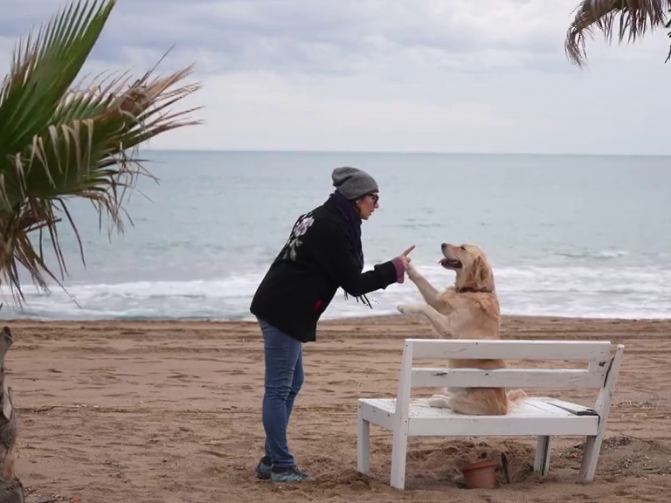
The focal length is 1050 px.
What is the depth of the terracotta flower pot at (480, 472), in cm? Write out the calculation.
Edges: (460, 470), (495, 470)
Actual size ≈ 22.0 cm
Apparent size = 495 - 460 = 35 px
Distance from the camera = focal length × actual size / apparent size = 1050 × 22.0 / 35 = 660.0 cm
